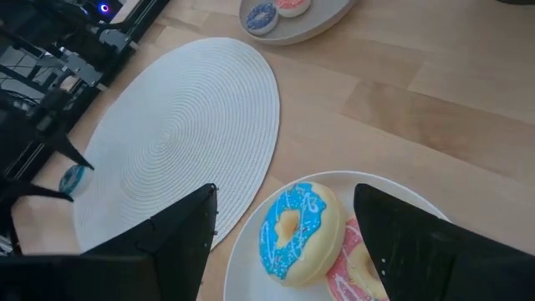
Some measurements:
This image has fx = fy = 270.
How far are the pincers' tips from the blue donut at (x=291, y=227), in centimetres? ~12.0 cm.
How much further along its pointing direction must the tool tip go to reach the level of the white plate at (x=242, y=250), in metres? ~0.113 m.
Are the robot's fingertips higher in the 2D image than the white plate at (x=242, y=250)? Yes.
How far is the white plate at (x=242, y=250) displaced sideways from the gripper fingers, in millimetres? Left by 34 mm.
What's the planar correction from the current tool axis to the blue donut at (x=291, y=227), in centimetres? Right by 0.9 cm, then down by 8.1 cm.
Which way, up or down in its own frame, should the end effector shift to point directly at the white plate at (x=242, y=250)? Down.
